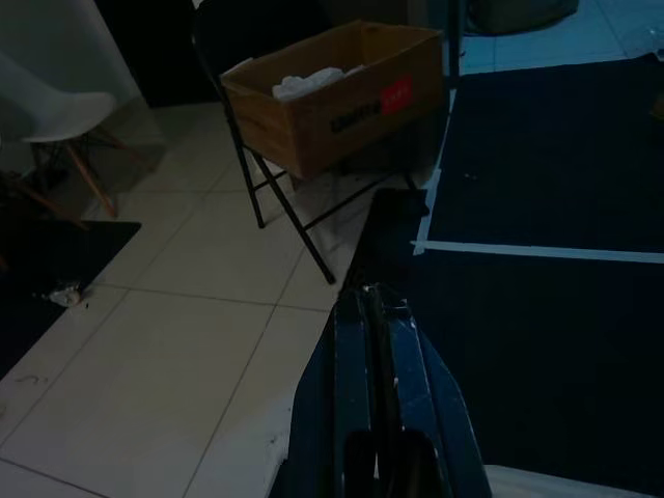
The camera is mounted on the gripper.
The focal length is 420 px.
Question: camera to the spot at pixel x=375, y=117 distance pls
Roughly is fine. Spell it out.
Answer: Thirty-seven inches.

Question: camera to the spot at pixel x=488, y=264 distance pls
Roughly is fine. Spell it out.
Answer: Forty-four inches.

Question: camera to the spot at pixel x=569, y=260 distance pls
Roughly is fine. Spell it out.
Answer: Forty-two inches.

